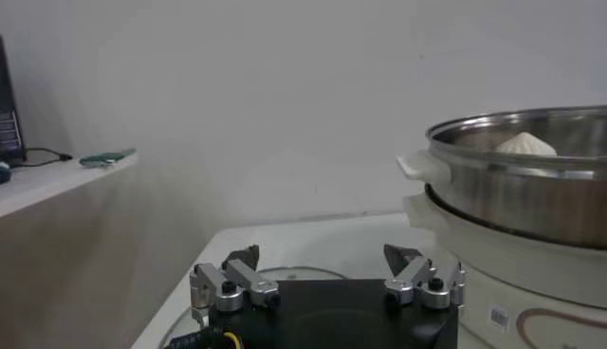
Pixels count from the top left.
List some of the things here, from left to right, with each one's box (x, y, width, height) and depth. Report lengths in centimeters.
green tool: [79, 148, 57, 20], 52.2 cm
stainless steel steamer basket: [398, 106, 209, 143], 23.9 cm

